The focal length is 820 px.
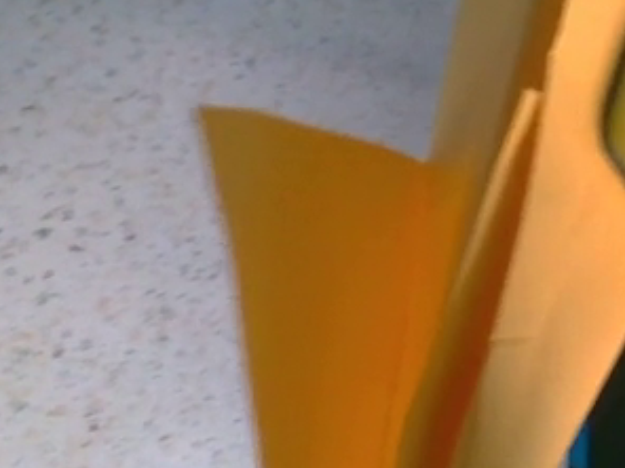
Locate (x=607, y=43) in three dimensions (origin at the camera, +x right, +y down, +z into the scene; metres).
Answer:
(0.033, -0.021, 0.091)

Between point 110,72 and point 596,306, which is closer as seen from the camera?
point 596,306

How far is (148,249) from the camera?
0.270 m

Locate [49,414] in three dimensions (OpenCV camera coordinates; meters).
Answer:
(-0.075, 0.052, 0.239)

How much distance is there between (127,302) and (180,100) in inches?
2.76

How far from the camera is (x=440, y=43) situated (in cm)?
43.9

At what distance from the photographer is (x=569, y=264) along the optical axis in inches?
3.70

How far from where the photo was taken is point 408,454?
0.091 metres

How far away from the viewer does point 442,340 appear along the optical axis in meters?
0.090

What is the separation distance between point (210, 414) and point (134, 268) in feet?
0.212

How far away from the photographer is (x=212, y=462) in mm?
295

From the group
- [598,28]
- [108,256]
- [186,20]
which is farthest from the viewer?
[186,20]

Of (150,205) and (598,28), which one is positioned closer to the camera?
(598,28)

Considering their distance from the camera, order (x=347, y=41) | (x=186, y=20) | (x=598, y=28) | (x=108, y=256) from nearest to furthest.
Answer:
1. (x=598, y=28)
2. (x=108, y=256)
3. (x=186, y=20)
4. (x=347, y=41)

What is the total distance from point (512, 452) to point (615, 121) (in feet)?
0.133

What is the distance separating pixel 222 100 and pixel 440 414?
22.4 centimetres

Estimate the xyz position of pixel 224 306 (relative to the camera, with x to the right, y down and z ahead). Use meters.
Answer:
(-0.031, 0.027, 0.301)

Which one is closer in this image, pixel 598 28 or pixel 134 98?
pixel 598 28

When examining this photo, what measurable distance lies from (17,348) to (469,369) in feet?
0.568

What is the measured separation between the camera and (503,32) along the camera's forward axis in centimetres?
9.6

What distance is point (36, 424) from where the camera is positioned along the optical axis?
23.6cm

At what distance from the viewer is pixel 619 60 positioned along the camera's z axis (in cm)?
9.3
